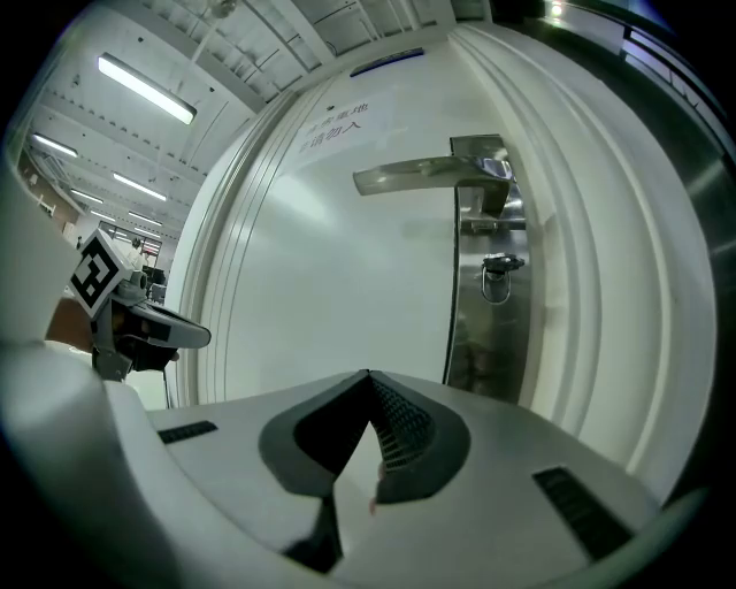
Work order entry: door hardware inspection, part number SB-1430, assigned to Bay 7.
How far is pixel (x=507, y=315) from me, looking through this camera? approx. 125 millimetres
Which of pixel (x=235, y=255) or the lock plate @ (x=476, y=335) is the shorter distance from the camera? the lock plate @ (x=476, y=335)
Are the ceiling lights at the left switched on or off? They are switched on.
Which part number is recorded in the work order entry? SB-1430
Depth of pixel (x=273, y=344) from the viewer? approx. 252 millimetres
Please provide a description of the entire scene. A white door with a metal lever handle, a metal lock plate and a sign bearing Chinese characters fills the centre of a fisheye view. A gripper with dark, textured fingertips extends from the bottom edge, and a second device carrying a black-and-white square marker is visible at the left. Behind it is an indoor space with a white ceiling and several long, lit light fixtures.
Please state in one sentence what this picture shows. The picture is a wide-angle view from a gripper facing a white door with a metal lever handle, with another gripper-like device visible at the left.
